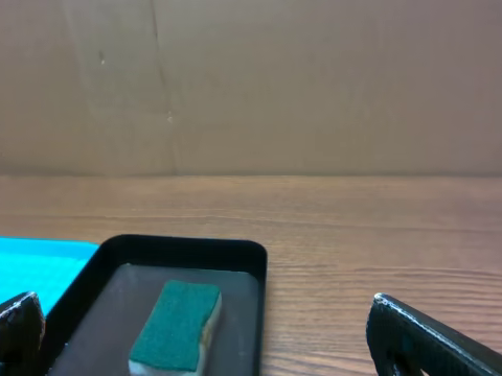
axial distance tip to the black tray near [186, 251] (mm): 253
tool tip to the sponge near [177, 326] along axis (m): 0.138
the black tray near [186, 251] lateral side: left
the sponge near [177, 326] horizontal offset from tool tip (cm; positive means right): -2.2
